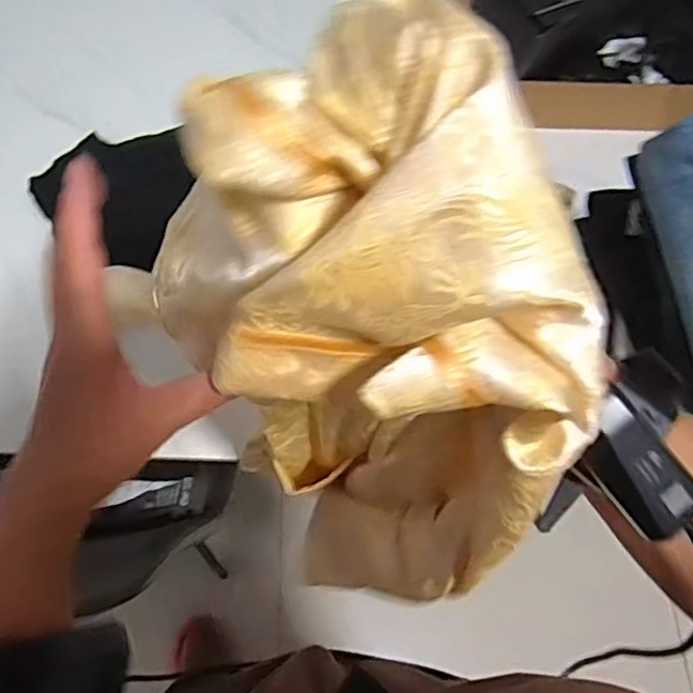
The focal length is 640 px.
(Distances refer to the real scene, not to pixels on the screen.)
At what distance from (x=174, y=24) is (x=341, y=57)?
745 millimetres

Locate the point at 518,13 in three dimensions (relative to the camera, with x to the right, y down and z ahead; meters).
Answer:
(0.178, -0.356, 0.695)

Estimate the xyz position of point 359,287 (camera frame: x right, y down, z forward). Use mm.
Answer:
(3, -22, 238)

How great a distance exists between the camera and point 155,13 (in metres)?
0.861

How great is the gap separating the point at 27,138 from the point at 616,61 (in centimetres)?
78.9

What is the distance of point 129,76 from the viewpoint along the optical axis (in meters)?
0.818

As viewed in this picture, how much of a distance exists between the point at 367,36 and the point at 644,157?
0.411 m

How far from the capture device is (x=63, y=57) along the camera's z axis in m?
0.823

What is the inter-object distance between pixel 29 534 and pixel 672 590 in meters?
0.315

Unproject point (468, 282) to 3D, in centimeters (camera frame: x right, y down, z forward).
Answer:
(4.1, -2.3, 22.9)

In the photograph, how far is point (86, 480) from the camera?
272 mm

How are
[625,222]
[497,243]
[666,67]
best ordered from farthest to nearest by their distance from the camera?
[666,67] → [625,222] → [497,243]

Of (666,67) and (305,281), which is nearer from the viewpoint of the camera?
(305,281)

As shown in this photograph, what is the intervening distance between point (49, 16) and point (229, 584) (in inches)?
41.01

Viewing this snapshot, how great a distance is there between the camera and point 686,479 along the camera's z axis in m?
0.301

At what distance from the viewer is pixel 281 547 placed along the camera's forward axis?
1.264 m

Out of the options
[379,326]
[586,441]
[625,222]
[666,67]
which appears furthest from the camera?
[666,67]

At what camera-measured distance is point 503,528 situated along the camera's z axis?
12.72 inches

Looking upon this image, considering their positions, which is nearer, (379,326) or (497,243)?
(497,243)

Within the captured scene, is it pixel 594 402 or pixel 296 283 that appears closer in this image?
pixel 296 283

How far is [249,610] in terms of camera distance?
1268mm

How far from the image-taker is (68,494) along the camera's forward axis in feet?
0.884

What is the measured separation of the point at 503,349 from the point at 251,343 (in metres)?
0.102
